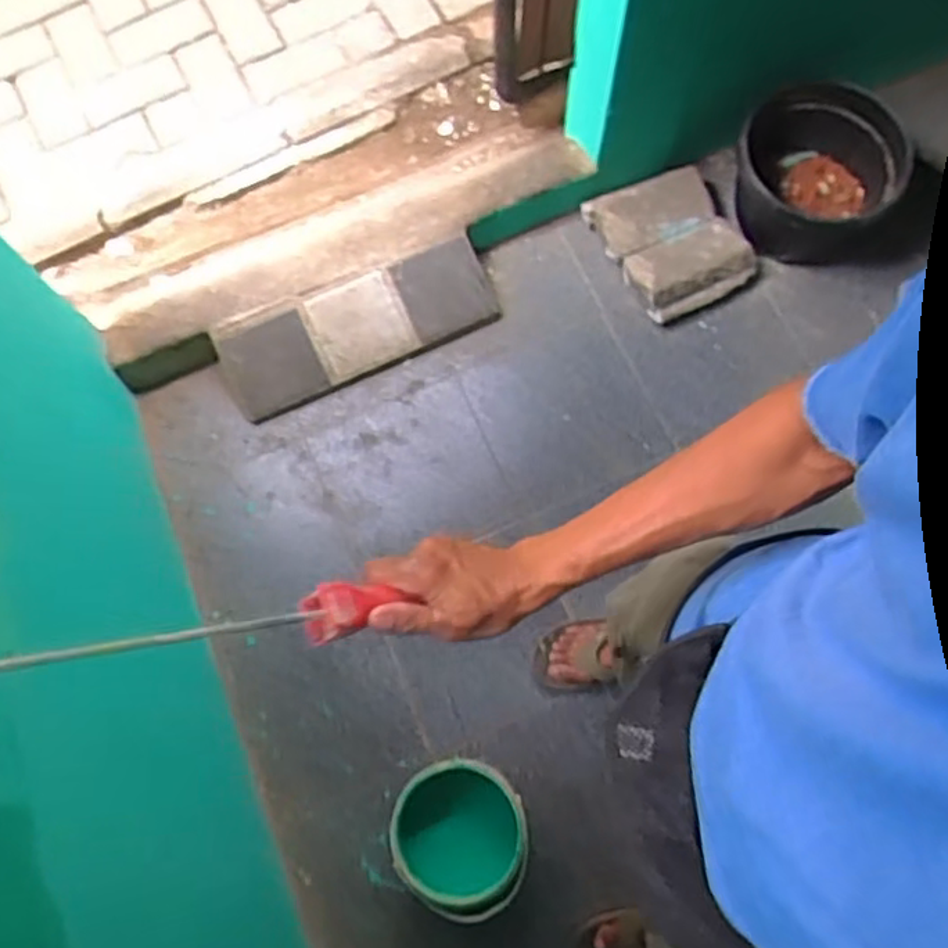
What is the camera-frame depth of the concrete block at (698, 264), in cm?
156.4
